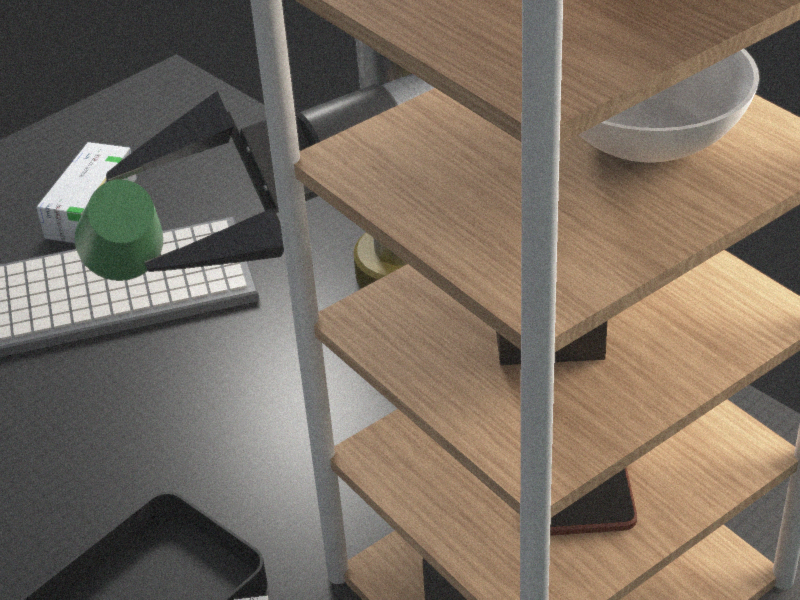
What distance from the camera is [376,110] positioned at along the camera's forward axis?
1137 mm

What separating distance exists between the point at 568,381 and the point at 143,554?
436 millimetres

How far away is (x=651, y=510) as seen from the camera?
0.985 metres

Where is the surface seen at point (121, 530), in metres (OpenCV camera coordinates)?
(-0.225, 0.186, 1.153)

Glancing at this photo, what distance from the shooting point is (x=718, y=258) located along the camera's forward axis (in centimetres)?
98.4

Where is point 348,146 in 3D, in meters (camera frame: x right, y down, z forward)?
(-0.032, -0.095, 0.879)

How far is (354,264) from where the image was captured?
1.400 m

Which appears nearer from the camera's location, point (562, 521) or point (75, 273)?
point (562, 521)

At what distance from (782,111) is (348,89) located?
2.354 meters

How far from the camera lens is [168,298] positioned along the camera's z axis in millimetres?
1382

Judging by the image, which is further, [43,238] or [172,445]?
[43,238]

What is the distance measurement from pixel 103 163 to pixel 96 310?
8.43 inches

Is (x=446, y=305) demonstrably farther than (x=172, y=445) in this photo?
No

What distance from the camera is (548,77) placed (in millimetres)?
618

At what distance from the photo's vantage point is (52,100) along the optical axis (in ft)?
10.546

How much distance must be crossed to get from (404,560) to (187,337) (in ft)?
1.165

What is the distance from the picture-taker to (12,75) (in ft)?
10.849

